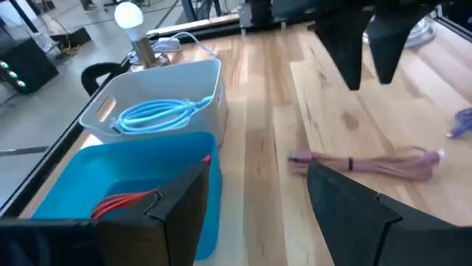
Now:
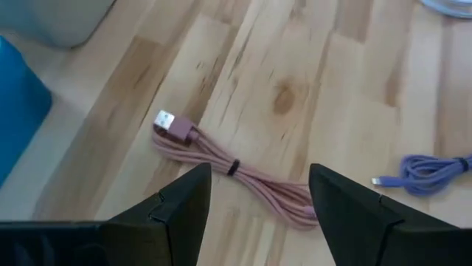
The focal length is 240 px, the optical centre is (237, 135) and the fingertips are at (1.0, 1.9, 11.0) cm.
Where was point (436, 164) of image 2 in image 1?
out of view
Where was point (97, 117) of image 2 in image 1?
[251, 173]
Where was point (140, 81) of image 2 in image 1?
[263, 147]
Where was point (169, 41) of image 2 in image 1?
[266, 125]
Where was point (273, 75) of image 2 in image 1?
[335, 114]
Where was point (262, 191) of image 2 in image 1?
[381, 165]
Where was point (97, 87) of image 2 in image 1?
[241, 159]
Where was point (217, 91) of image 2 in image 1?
[309, 134]
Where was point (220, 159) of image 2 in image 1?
[339, 161]
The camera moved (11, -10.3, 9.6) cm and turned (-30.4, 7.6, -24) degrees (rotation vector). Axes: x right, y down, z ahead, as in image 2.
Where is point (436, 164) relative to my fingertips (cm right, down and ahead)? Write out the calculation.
Match in image 1: out of view, so can't triangulate
Depth ~ 23.2 cm
Right of the camera ~ 19.6 cm
Down from the camera ~ 2.9 cm
Offset = (right, down, depth) - fingertips = (19.6, 2.9, 23.2) - (1.0, 1.9, 11.0) = (18.6, 1.0, 12.2) cm
Is that point where the fingertips would close? no
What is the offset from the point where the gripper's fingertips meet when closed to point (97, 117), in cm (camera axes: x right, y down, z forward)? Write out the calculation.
Match in image 1: (251, 173)
Lens distortion: small
Corrected for the turn = (251, 173) rotated by (30.4, -7.6, 24) degrees = (230, 40)
Disparity in x = 230 - 97 = 133 px
Pixels from centre = 230 - 237 = -7 px
Depth = (focal length * move right - pixels from centre * move ahead) / disparity = (240 * 11 - (-7) * 9.6) / 133 = (2640 - (-67.2)) / 133 = 2707.2 / 133 = 20.4 cm
Right of the camera = (x - centre x) * depth / focal length = (97 - 237) * 20.4 / 240 = -11.9 cm
Down from the camera = (y - centre y) * depth / focal length = (117 - 135) * 20.4 / 240 = -1.5 cm
Offset = (right, down, depth) - fingertips = (-11.9, -1.5, 20.4) - (1.0, 1.9, 11.0) = (-12.9, -3.4, 9.4) cm
Is that point where the fingertips would close? no
